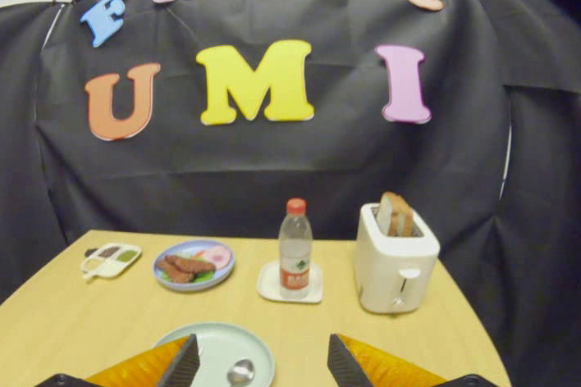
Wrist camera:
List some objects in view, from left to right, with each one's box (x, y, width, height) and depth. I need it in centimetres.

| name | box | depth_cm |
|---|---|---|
| orange letter | [85, 63, 75, 78] | 73.7 |
| blue plate | [153, 239, 82, 53] | 70.5 |
| yellow letter | [196, 39, 118, 86] | 67.1 |
| plastic water bottle | [278, 198, 35, 101] | 44.7 |
| white toaster | [354, 203, 86, 110] | 40.6 |
| bread slice | [376, 192, 38, 44] | 45.7 |

